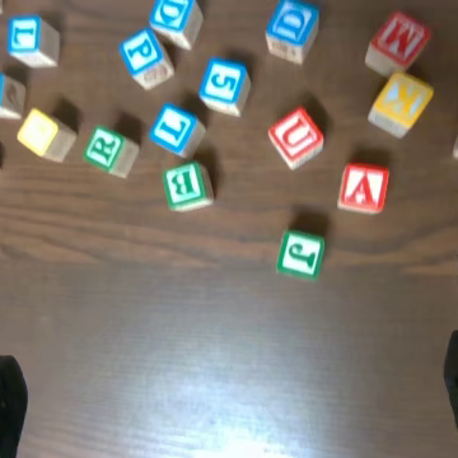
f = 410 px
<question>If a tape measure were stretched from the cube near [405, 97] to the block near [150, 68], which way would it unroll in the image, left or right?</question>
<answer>Left.</answer>
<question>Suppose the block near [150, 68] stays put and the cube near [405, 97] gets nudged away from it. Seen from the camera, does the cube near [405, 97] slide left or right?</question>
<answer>Right.</answer>
